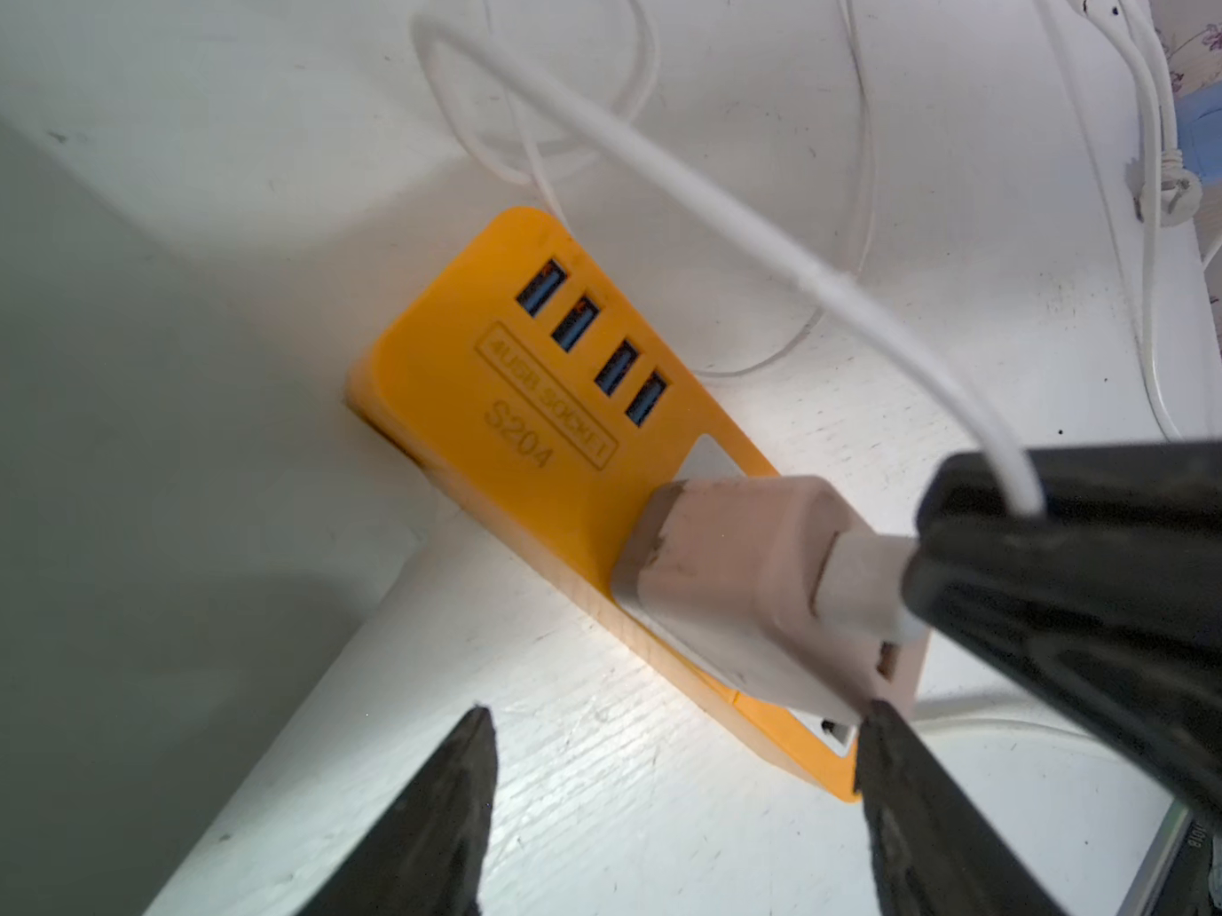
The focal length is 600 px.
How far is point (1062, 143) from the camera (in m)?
0.346
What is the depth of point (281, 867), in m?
0.109
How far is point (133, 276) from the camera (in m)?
0.106
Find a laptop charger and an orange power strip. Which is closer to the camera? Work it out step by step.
Laptop charger: at (736, 612), depth ≈ 8.5 cm
Orange power strip: at (503, 389), depth ≈ 10.6 cm
Depths: 8.5 < 10.6
Closer to the camera: laptop charger
